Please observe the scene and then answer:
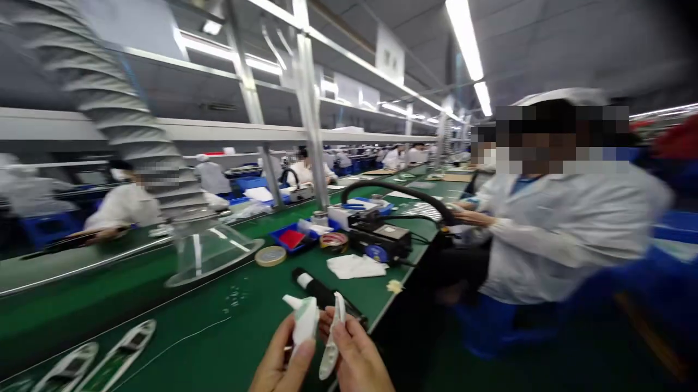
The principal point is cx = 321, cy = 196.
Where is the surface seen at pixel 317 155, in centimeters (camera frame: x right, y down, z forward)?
(-1.6, -19.4, 61.0)

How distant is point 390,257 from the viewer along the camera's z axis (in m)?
0.436

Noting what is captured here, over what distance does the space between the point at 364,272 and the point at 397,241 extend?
12.9 cm

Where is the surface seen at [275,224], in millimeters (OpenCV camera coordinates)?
(-232, 190, 861)

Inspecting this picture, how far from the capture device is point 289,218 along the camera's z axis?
946 mm

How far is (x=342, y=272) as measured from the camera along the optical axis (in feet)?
1.389

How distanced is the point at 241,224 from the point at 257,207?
0.466ft

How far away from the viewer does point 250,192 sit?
1136 mm

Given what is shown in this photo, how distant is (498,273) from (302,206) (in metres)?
0.987

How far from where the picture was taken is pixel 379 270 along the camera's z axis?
1.379 feet

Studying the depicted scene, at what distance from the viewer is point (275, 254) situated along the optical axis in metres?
0.501

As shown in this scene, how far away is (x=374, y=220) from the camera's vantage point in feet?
1.561

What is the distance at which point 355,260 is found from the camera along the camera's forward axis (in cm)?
46.5

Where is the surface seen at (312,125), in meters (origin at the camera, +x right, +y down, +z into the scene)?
(-0.033, -0.317, 0.570)

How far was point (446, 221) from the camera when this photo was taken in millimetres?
486
